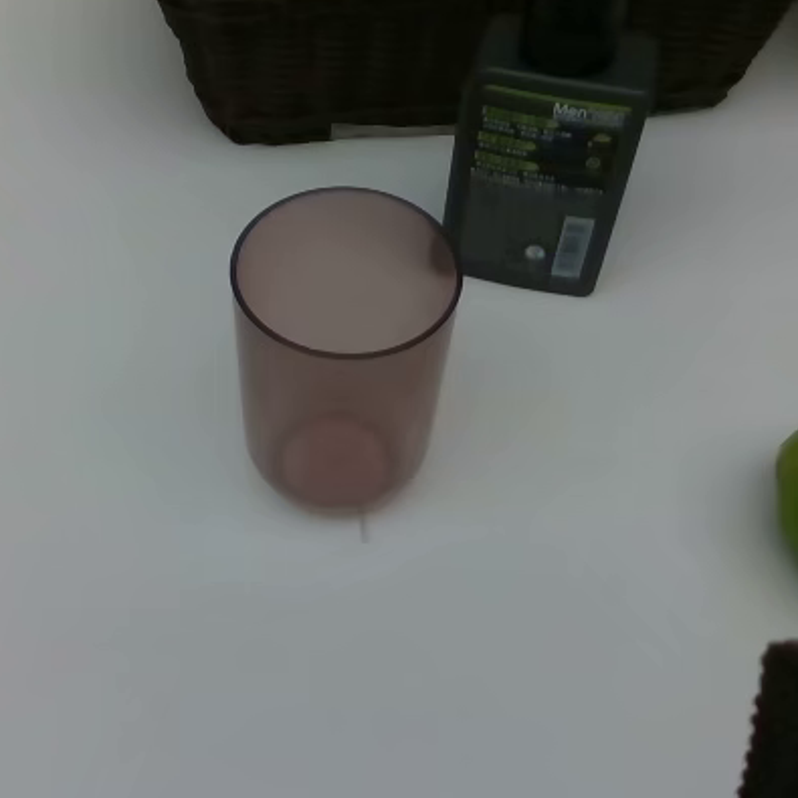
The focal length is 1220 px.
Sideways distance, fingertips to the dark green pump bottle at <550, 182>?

3.2 inches to the right

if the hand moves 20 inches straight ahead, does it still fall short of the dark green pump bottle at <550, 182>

no

